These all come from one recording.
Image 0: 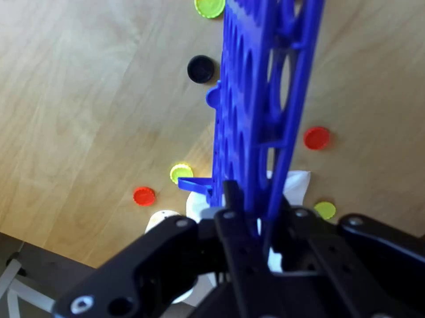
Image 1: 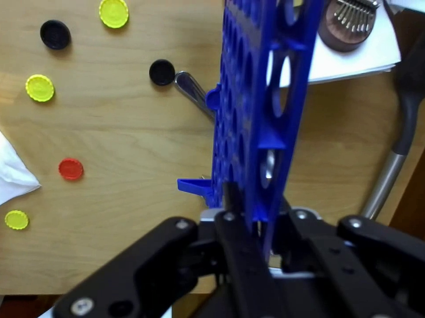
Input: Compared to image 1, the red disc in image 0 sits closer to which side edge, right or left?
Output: Right
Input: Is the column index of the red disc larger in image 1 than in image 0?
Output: No
